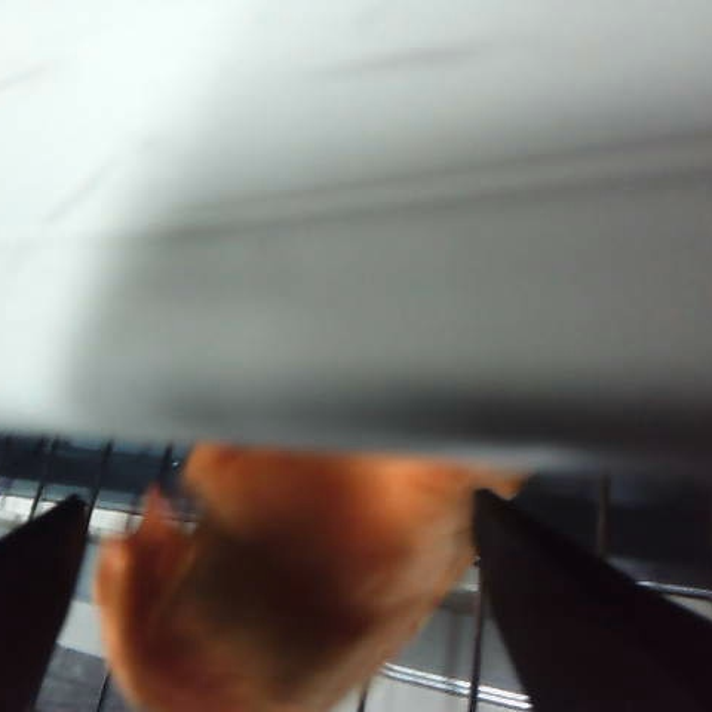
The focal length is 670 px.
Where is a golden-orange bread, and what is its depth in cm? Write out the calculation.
Pixel: (318, 559)
Endpoints: (99, 571), (444, 595)
Apparent span = sqrt((444 - 99)^2 + (595 - 571)^2) = 346 px
Real span: about 6.6 cm
Distance from the camera = focal length * real span / apparent span = 670 * 6.6 / 346 = 12.8 cm
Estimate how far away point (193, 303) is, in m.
0.09
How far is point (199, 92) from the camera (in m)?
0.08
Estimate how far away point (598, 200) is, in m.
0.07
